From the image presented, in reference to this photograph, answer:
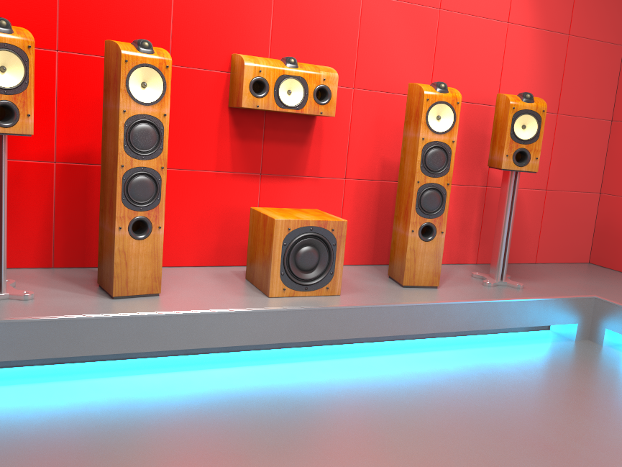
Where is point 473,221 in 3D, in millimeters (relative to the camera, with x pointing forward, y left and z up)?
(4002, -1029, 73)

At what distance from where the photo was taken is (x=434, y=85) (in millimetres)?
3165

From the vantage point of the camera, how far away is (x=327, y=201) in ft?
11.7

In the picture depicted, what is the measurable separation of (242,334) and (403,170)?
4.15ft

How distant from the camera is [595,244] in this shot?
442 cm

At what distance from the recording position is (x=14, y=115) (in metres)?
2.41

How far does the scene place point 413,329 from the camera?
3.00m

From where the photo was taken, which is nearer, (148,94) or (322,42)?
(148,94)

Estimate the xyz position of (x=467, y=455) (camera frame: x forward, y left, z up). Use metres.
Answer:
(2.09, -0.52, -0.73)

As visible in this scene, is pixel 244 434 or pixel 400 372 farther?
pixel 400 372

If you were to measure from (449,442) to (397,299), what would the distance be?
0.94 m

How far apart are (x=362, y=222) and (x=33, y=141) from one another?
5.77 feet

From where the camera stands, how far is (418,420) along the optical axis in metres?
2.32

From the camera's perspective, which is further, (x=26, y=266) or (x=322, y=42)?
(x=322, y=42)

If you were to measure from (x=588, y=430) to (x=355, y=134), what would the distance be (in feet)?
6.38

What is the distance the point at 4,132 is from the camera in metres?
2.39

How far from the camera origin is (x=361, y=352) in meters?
2.98

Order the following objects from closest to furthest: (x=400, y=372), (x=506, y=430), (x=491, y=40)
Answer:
(x=506, y=430), (x=400, y=372), (x=491, y=40)

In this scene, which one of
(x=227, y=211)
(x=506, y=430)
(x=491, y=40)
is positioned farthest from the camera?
(x=491, y=40)

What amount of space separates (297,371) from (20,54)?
5.34 feet

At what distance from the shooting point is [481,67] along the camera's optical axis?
3.81 metres

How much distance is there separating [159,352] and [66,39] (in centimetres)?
146

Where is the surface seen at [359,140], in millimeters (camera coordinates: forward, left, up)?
(3583, -276, 522)
